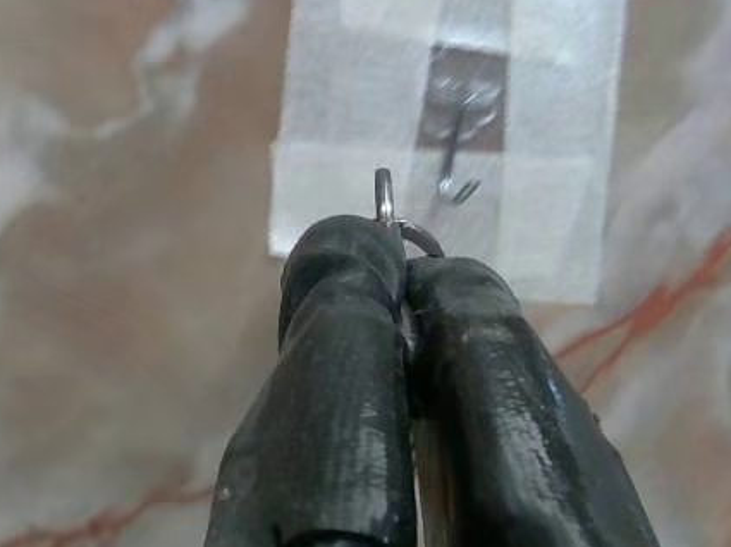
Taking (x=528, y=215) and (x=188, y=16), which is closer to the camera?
(x=188, y=16)

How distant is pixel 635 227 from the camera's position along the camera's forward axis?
0.198 metres

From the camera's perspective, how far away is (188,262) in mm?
157

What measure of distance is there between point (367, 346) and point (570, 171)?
0.431 feet

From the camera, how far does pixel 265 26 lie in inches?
5.77

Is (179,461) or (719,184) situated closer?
(179,461)

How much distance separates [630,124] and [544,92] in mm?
30

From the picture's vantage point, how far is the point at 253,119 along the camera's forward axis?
15.2 centimetres

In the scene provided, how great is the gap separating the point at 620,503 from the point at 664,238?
159 mm

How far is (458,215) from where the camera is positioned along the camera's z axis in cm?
17.6

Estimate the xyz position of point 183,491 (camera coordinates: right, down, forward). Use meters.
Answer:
(-0.047, 0.055, 0.178)

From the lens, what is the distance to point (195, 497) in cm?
18.0

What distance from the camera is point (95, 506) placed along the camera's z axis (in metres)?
0.172

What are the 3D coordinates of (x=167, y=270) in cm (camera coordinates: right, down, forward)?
(-4.6, -0.1, 15.6)

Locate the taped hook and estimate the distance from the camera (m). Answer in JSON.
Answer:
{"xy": [454, 136], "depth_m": 0.168}

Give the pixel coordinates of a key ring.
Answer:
[389,202]

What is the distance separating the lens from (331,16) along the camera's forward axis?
150 millimetres

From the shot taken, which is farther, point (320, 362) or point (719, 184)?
point (719, 184)

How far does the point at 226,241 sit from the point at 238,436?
9.8 cm
